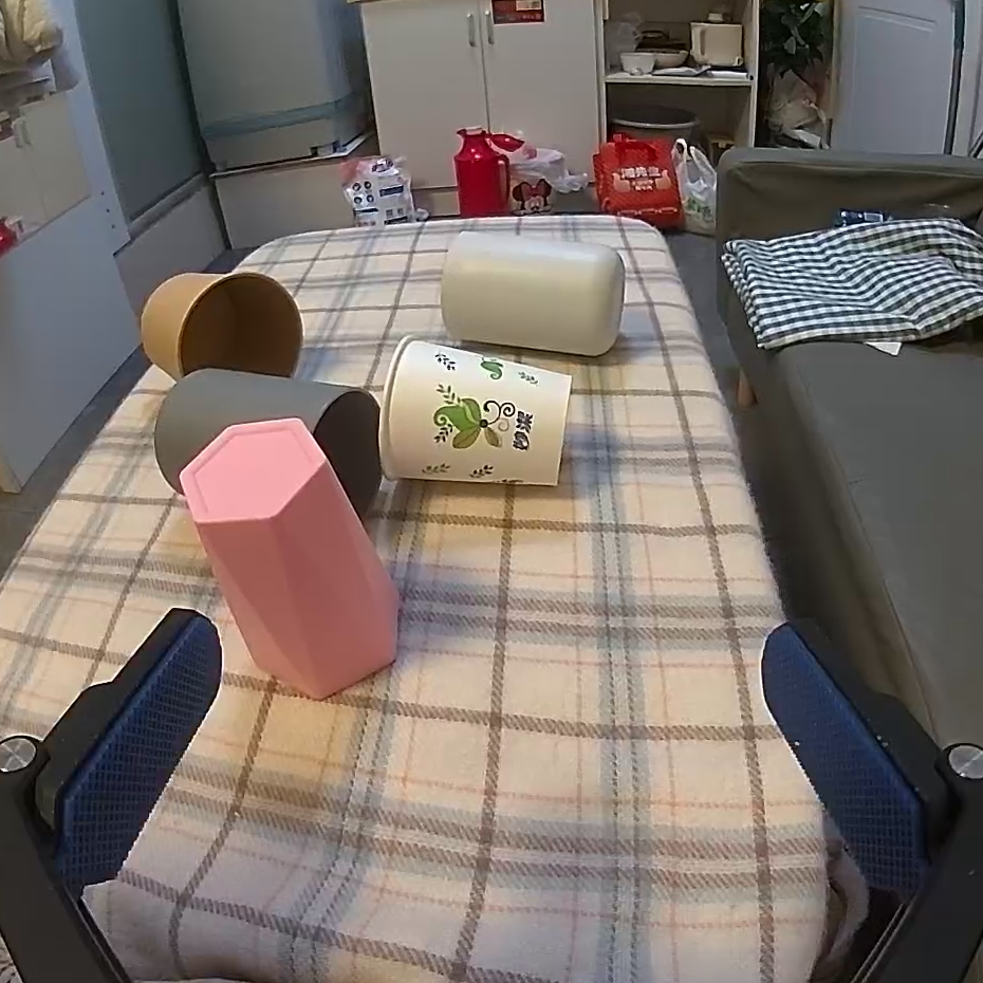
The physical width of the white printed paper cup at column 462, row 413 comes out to 8.1 centimetres.
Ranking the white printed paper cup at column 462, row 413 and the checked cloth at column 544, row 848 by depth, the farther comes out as the white printed paper cup.
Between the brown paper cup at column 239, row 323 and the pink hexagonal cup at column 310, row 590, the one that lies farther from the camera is the brown paper cup.
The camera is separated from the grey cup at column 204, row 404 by 28.0 centimetres.
